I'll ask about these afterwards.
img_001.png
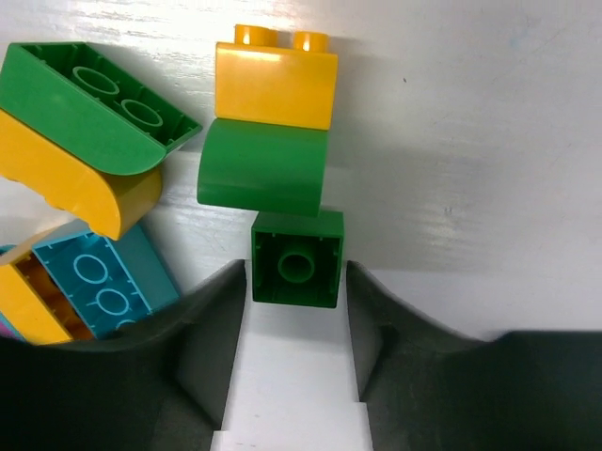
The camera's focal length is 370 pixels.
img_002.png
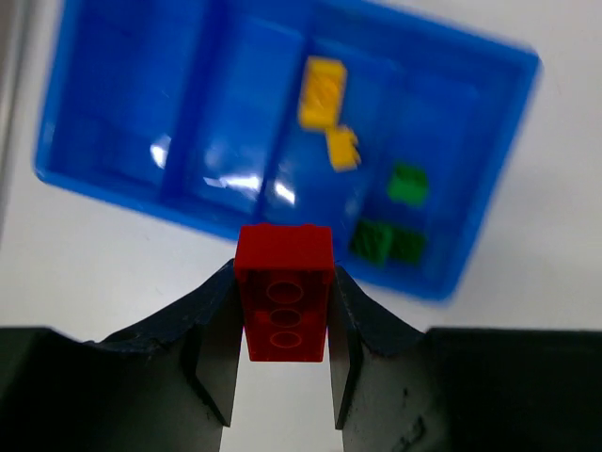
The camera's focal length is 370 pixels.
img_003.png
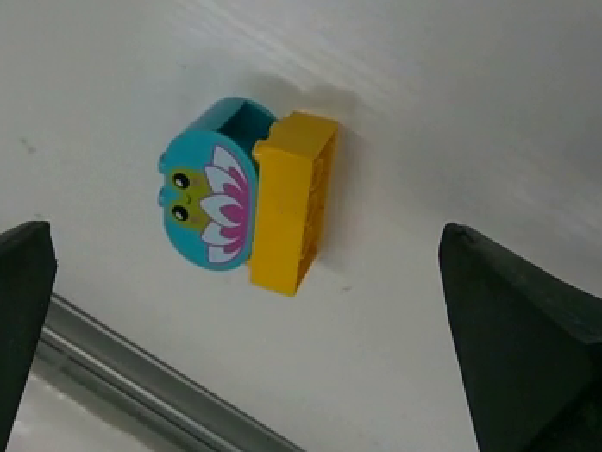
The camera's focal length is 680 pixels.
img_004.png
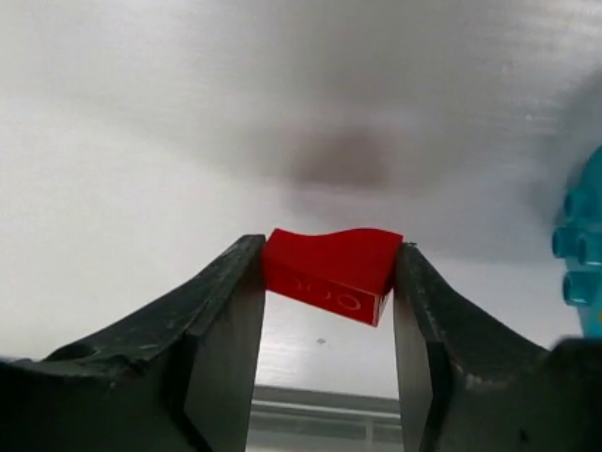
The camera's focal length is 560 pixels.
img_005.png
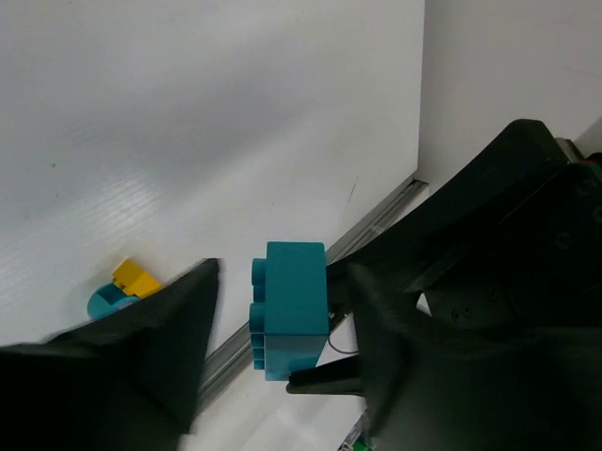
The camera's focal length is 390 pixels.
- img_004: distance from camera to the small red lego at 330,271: 143 mm.
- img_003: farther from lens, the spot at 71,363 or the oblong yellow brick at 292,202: The spot at 71,363.
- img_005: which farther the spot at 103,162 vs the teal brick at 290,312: The spot at 103,162.
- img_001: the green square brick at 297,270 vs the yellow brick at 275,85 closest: The yellow brick.
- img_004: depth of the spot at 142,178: 169 mm.
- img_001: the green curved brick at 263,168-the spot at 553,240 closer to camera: The green curved brick at 263,168.
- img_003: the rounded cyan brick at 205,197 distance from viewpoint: 255 mm.
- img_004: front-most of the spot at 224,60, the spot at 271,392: The spot at 224,60.
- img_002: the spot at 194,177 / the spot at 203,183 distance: 11 mm.
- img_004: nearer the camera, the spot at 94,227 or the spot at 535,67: The spot at 535,67.
